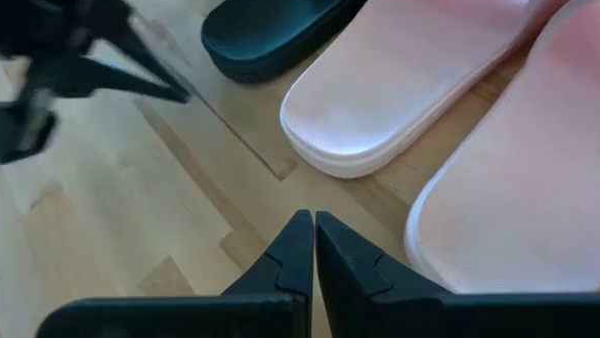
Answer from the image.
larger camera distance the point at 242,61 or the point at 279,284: the point at 242,61
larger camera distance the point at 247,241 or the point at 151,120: the point at 151,120
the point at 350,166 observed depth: 0.190 meters
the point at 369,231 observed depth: 0.197 meters
